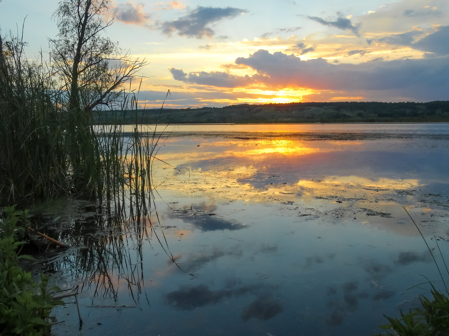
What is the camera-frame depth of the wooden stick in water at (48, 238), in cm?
310.3
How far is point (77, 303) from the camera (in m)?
2.04
